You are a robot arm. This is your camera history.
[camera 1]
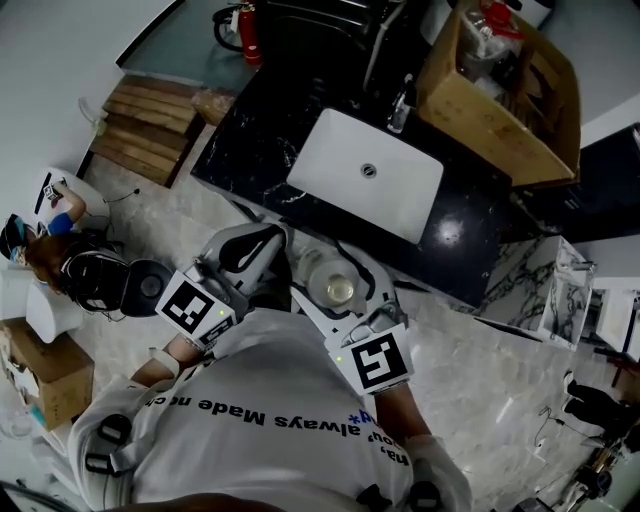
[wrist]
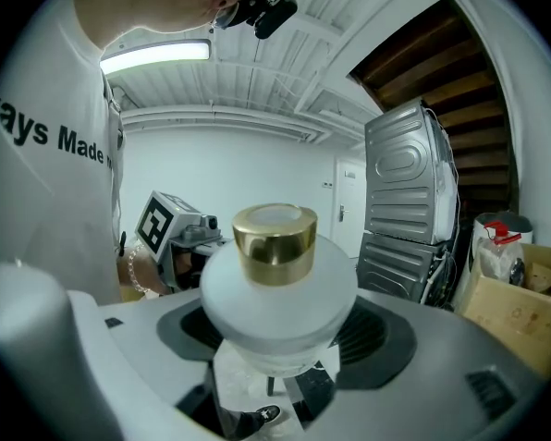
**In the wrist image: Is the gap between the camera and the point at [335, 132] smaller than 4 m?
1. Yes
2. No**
1. Yes

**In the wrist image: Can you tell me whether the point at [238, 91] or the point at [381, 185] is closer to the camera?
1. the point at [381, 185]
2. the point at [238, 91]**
1. the point at [381, 185]

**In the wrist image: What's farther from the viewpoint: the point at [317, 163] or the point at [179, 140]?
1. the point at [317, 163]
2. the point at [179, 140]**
1. the point at [317, 163]

